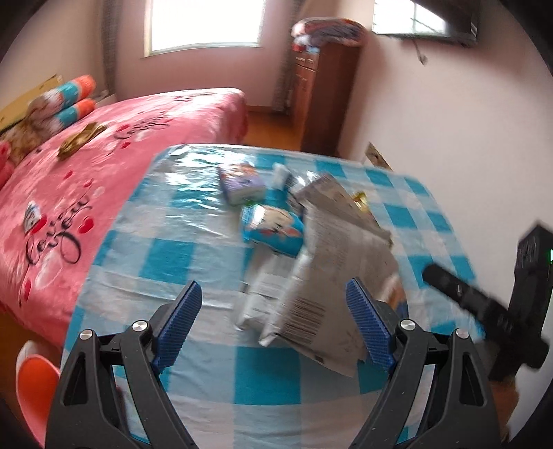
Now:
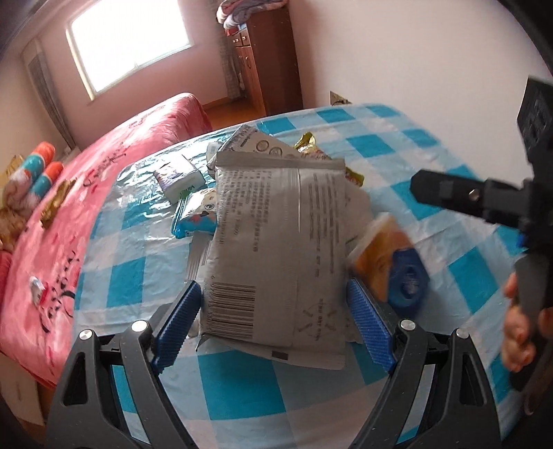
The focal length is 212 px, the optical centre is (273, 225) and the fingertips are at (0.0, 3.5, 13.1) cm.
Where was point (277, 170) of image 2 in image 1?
[351, 225]
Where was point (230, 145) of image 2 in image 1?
[315, 185]
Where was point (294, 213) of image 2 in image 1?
[358, 263]
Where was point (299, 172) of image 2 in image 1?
[364, 232]
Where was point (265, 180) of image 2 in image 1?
[345, 231]
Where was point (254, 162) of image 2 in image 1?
[335, 211]
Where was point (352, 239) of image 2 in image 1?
[380, 289]
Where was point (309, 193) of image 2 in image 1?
[368, 252]
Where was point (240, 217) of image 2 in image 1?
[327, 254]
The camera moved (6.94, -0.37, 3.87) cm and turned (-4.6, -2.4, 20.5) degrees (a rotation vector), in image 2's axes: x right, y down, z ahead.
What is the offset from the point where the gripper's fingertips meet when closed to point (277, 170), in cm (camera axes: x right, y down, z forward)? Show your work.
In image 1: (351, 225)
Lens distortion: small
Corrected for the turn = (351, 225) rotated by (4.6, 2.4, -20.5) degrees = (354, 179)
Parallax in x = 354 − 277 = 77 px
Pixels from centre = 354 − 273 = 81 px
Depth = (focal length × move right − pixels from centre × move ahead) / parallax = (212 × 6.94 − 81 × 3.87) / 77 = (1471.28 − 313.47) / 77 = 1157.81 / 77 = 15.0 cm
Right of the camera ≈ 0.3 cm
Down from the camera ≈ -4.1 cm
Offset = (right, down, depth) − fingertips = (0.3, -4.1, 15.0) − (0.0, 3.5, 13.1) = (0.3, -7.6, 1.9) cm
Between the fingers? no
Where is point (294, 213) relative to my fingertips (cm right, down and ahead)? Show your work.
In image 1: (358, 263)
Lens distortion: too large to triangulate
Estimated depth ≈ 12.4 cm
Right of the camera = (x − centre x) × depth / focal length = (294 − 273) × 12.4 / 212 = 1.2 cm
Down from the camera = (y − centre y) × depth / focal length = (213 − 225) × 12.4 / 212 = -0.7 cm
Offset = (right, down, depth) − fingertips = (1.2, -0.7, 12.4) − (0.0, 3.5, 13.1) = (1.2, -4.2, -0.7) cm
Between the fingers? no
